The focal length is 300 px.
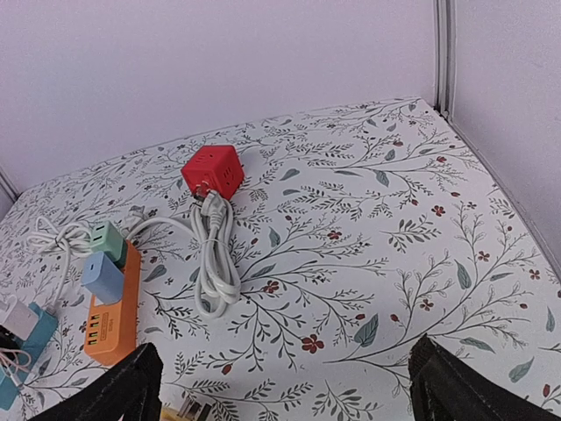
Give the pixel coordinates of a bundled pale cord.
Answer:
(214,253)

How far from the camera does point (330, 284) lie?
282 millimetres

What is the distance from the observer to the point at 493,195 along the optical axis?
31.0 centimetres

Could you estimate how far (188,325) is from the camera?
10.96 inches

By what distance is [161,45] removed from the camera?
0.463 metres

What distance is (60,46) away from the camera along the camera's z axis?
0.432 metres

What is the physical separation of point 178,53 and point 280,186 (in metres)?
0.325

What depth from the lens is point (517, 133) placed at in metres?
0.314

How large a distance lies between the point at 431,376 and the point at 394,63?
1.814 ft

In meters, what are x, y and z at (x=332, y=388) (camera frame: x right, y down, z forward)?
(0.041, 0.144, 0.209)

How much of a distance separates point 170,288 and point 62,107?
1.751ft

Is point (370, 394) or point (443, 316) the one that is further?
point (443, 316)

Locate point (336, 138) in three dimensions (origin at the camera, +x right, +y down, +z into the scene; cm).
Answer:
(8.9, -11.5, 47.3)

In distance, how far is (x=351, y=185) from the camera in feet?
1.248

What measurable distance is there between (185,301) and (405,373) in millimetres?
229

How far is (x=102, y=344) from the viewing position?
241mm

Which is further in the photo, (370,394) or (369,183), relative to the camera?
(369,183)

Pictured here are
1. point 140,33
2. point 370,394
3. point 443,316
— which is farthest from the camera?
point 140,33
